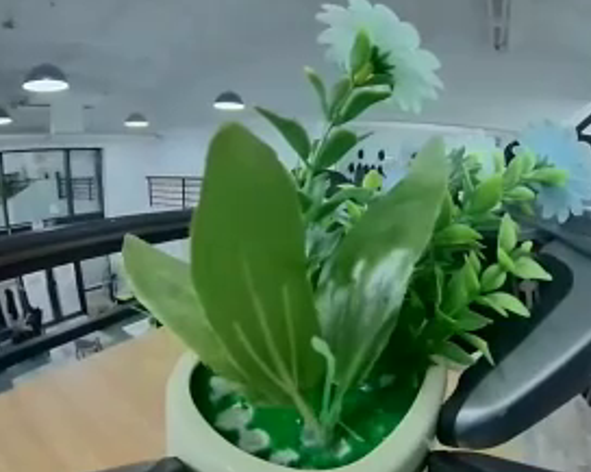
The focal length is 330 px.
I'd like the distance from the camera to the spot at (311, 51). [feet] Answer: 18
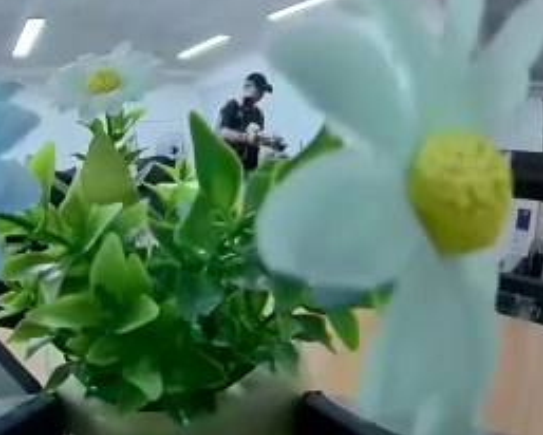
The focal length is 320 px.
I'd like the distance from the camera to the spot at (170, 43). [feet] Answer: 20
